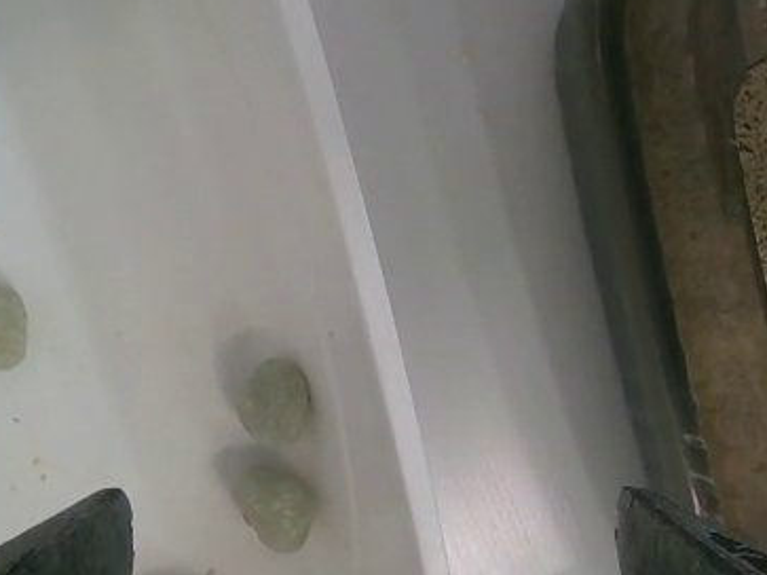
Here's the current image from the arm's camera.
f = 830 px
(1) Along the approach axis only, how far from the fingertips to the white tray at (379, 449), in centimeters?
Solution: Approximately 6.7 centimeters
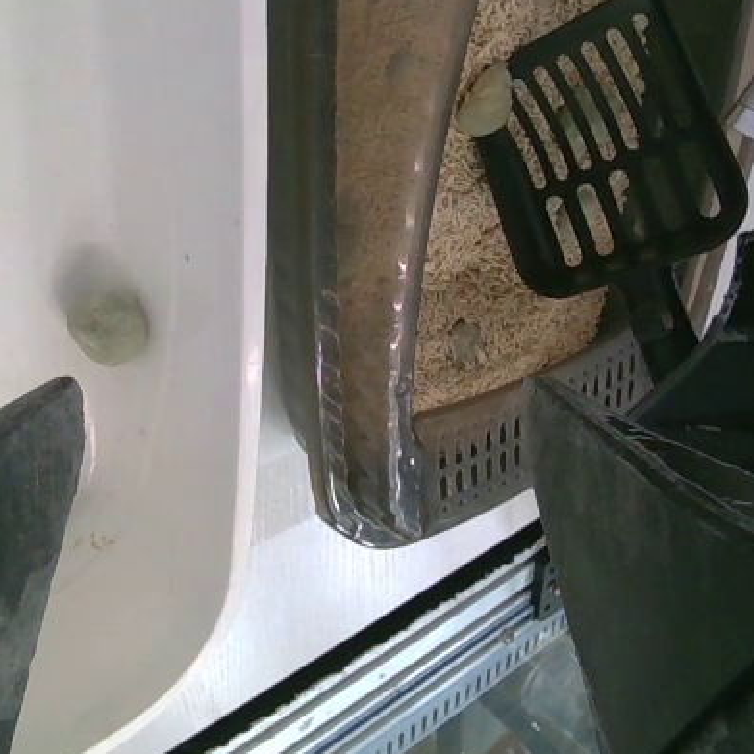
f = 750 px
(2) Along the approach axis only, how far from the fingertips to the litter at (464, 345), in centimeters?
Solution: Approximately 14.8 centimeters
